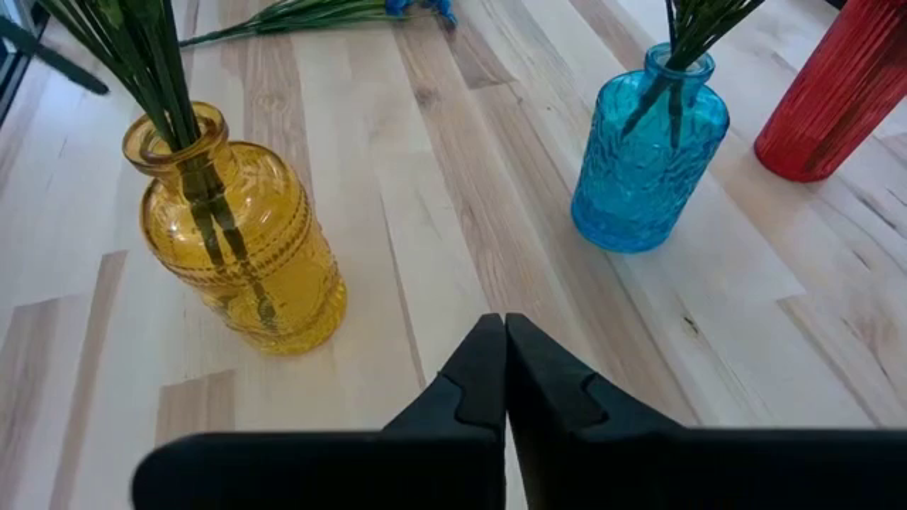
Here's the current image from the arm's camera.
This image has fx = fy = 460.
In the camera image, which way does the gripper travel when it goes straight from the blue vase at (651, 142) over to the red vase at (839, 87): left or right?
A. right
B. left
A
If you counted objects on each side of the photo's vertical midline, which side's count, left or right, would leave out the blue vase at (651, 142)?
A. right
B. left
B
